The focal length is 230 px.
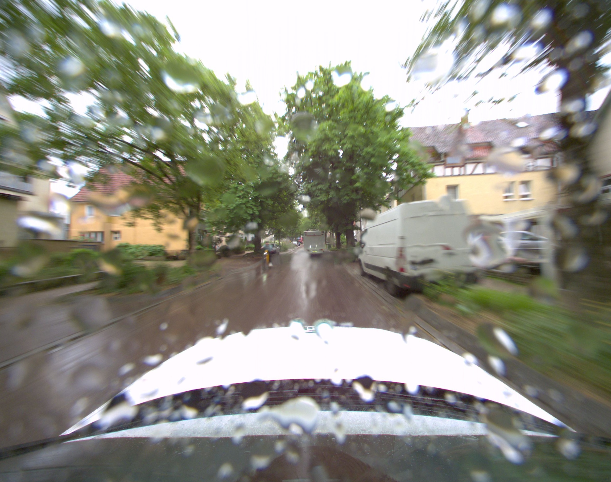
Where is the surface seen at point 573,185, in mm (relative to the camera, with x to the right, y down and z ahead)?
(3235, -652, 2801)

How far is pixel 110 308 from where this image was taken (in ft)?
18.4

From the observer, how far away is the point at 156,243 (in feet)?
70.2

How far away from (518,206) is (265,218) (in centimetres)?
2077

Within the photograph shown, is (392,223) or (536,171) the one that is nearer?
(392,223)

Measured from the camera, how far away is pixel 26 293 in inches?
270

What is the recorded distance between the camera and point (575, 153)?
2.80 metres

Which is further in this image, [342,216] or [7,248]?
[342,216]

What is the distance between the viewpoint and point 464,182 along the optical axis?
1604 centimetres

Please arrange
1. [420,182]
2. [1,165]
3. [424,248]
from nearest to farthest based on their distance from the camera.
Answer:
1. [424,248]
2. [1,165]
3. [420,182]

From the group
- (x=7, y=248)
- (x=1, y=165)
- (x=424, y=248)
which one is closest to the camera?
(x=424, y=248)

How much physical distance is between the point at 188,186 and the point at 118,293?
15.4 ft

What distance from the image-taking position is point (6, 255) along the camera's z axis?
932cm

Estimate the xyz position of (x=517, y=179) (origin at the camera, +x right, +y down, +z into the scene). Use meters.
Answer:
(14.16, -4.06, 15.58)

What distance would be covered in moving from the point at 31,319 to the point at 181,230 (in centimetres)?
1793

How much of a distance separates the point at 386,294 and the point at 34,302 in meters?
9.39

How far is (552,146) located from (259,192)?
18234mm

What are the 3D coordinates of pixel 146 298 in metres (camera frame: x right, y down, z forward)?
(-4.50, 1.61, 6.32)

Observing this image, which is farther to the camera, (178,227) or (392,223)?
(178,227)

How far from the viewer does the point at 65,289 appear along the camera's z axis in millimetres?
7402

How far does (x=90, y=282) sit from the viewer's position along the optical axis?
28.7ft

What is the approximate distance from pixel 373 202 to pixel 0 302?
22.5 metres

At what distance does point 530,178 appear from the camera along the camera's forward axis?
15.5 m
